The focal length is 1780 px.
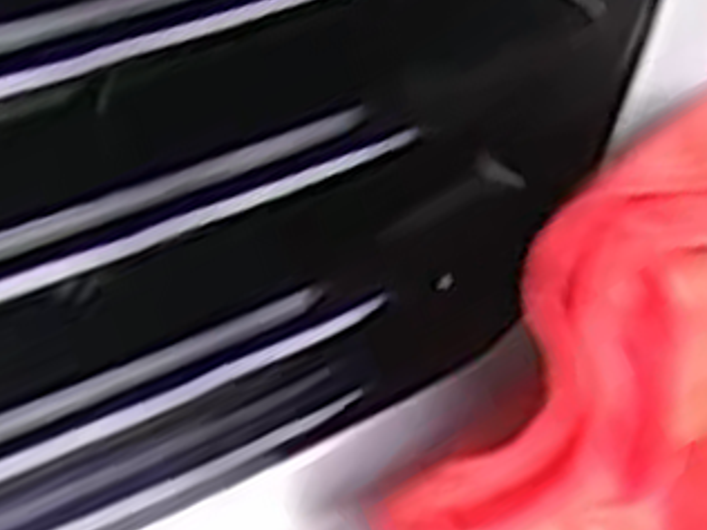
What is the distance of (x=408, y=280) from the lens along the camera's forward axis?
0.472 meters

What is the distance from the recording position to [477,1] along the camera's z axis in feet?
1.512

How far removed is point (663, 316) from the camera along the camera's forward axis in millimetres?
465

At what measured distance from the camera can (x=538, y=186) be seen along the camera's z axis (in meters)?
0.477

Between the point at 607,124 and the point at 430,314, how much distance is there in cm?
7.1

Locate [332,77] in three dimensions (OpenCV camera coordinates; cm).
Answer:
(-0.5, -4.6, 43.4)

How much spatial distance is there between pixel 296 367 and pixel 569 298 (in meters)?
0.080

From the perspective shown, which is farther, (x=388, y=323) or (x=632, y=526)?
(x=632, y=526)

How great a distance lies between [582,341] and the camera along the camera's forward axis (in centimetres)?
43.4

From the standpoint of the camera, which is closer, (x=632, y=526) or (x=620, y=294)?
(x=620, y=294)

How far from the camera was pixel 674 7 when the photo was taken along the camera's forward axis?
0.476 metres

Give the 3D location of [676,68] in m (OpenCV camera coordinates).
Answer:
(0.088, -0.054, 0.481)

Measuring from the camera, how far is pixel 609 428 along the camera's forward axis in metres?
0.454

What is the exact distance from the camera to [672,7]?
47.6cm

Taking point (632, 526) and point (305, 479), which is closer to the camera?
point (305, 479)

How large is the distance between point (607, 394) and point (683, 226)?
48 mm

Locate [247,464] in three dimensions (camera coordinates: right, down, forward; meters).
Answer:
(-0.028, 0.052, 0.470)

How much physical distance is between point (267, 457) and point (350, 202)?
0.071 m

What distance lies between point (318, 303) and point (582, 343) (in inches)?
2.83

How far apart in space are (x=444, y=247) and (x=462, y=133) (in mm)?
31

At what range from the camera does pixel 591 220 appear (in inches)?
16.94
